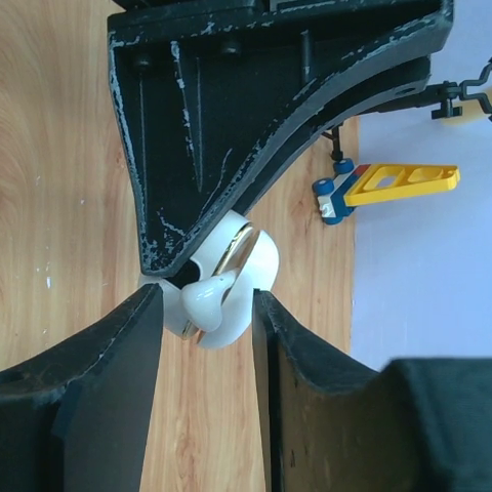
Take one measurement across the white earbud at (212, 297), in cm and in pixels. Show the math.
True size: about 1.5 cm
Opposite edges: (206, 279), (221, 322)
Size in pixels = sqrt((221 - 206)^2 + (322 - 279)^2) = 46 px
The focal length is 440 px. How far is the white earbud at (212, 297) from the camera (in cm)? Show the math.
Depth = focal length * true size / size in pixels = 440 * 1.5 / 46 = 14.3 cm
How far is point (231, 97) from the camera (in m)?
0.140
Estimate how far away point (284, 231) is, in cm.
56.2
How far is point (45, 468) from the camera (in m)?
0.059
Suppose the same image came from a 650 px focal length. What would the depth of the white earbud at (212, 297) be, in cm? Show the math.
Depth = focal length * true size / size in pixels = 650 * 1.5 / 46 = 21.2 cm
